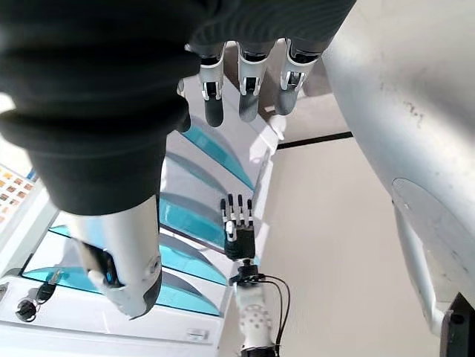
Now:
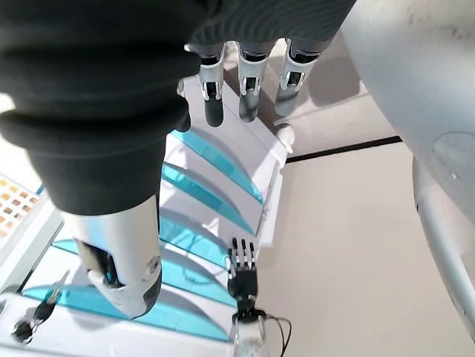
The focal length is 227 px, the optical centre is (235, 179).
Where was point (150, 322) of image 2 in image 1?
hidden
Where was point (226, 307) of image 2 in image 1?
[216, 284]
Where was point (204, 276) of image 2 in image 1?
[196, 258]
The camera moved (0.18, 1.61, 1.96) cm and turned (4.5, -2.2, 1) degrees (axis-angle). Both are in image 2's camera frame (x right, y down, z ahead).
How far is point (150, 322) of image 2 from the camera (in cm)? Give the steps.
Match in image 1: hidden, so can't triangulate
Estimated depth ≈ 48.8 cm
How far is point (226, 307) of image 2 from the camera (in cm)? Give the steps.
Match in image 1: (216, 284)
Lens distortion: small
Corrected for the turn = (216, 284) rotated by (-4.5, 2.2, -1) degrees = (226, 306)
Shift in y = 306 − 307 = -1 px, too small to triangulate
Estimated depth ≈ 62.4 cm
